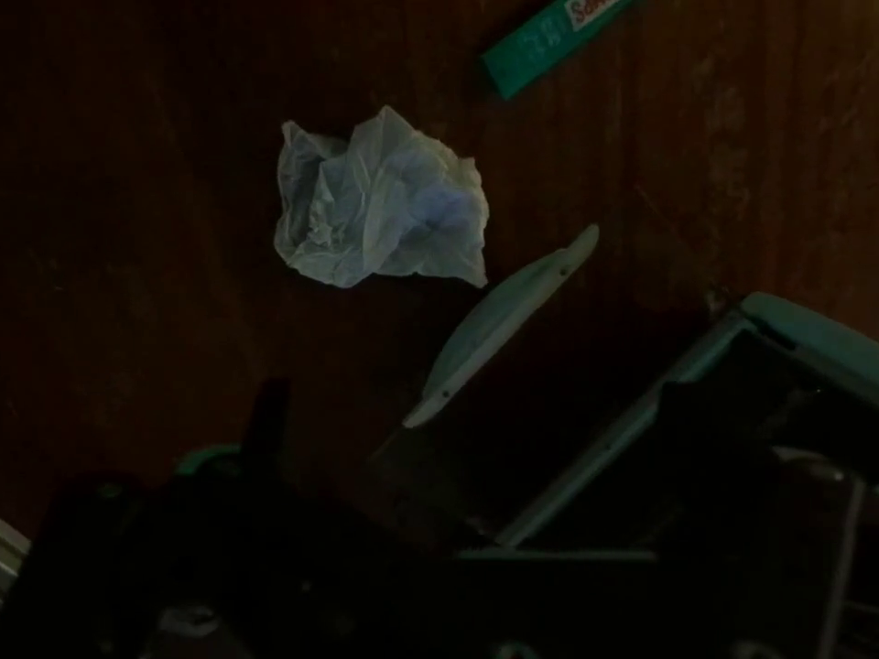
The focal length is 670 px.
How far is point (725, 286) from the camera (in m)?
0.563
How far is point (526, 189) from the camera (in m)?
0.478
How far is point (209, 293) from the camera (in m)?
0.458
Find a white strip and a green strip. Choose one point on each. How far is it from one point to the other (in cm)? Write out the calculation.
White strip: at (495, 316), depth ≈ 48.1 cm
Green strip: at (550, 46), depth ≈ 42.4 cm
Gap across the image ≈ 17.1 cm
Depth gap = 48.1 − 42.4 = 5.7 cm
Distance = √(gap across the image² + depth gap²) = √(17.1² + 5.7²) = 18.0 cm
